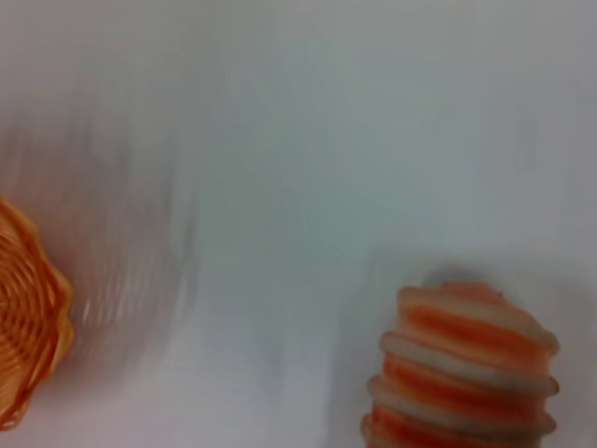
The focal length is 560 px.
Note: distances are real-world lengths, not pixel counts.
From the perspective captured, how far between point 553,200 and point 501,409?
0.08 metres

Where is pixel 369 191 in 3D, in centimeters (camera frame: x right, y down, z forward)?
(2.6, -1.3, 22.6)

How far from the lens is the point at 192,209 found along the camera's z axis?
245 mm

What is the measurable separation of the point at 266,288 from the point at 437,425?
8.8cm

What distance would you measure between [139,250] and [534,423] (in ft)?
0.56

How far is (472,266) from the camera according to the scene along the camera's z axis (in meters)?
0.21

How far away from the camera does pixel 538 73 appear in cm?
21.3

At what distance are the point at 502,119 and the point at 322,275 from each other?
0.09 metres

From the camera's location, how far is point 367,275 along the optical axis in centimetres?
22.4

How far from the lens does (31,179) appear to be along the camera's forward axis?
26.8 centimetres

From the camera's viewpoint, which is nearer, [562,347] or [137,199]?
[562,347]

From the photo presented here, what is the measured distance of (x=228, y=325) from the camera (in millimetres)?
237

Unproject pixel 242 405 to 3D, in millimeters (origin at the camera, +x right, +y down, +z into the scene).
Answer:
(-25, 74, 233)

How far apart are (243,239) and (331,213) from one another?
3.9 cm

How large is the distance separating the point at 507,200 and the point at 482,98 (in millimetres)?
40

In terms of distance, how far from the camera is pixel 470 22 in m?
0.22

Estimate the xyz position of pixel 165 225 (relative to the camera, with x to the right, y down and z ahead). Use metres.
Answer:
(-0.061, 0.000, 0.248)

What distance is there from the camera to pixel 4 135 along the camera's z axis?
10.78 inches

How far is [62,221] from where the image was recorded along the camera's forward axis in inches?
10.31

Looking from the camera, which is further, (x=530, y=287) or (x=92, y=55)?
(x=92, y=55)

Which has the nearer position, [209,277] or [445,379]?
[445,379]
